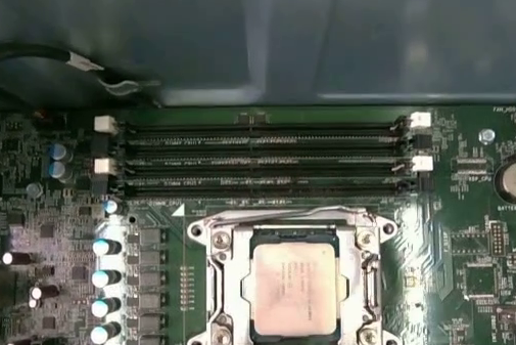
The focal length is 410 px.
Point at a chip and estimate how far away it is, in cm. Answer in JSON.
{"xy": [294, 273], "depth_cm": 19.0}
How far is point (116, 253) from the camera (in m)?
0.20
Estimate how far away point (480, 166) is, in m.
0.20
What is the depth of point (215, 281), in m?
0.19
